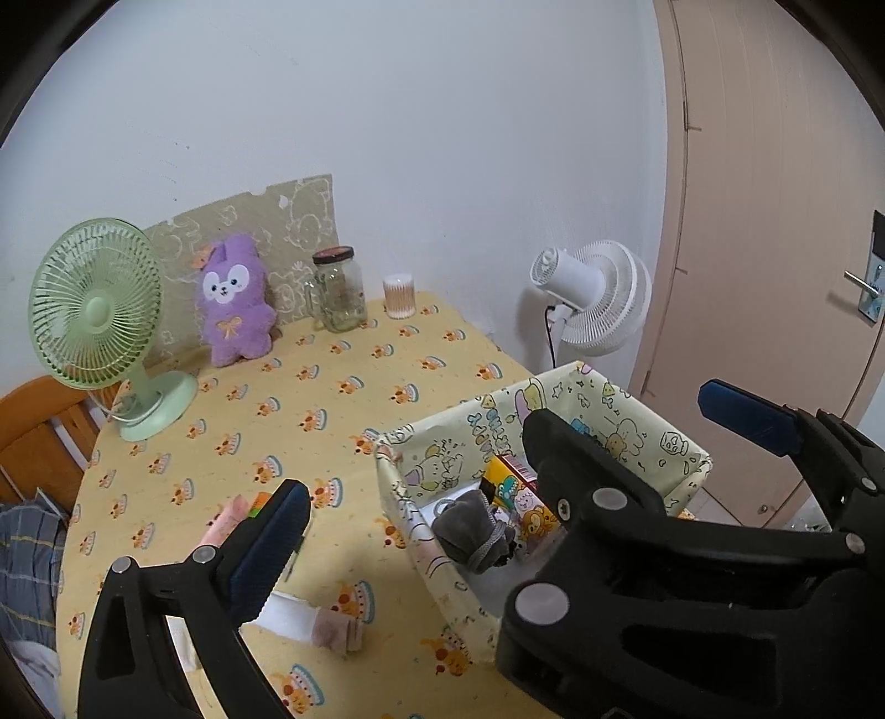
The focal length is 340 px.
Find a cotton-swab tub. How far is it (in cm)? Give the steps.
Location: (400, 296)
Edge pixels: (398, 274), (401, 319)
Span in pixels = √((401 − 398)² + (319 − 274)²) = 45 px
Real span ≈ 8.2 cm
Depth = focal length × real span / span in pixels = 340 × 8.2 / 45 = 62.0 cm
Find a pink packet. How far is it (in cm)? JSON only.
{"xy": [227, 520], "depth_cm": 23.2}
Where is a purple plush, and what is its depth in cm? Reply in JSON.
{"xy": [235, 302], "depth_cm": 47.0}
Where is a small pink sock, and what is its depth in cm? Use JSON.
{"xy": [338, 634], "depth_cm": 17.5}
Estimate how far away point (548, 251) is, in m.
0.678
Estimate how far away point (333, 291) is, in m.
0.535
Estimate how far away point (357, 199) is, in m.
0.567
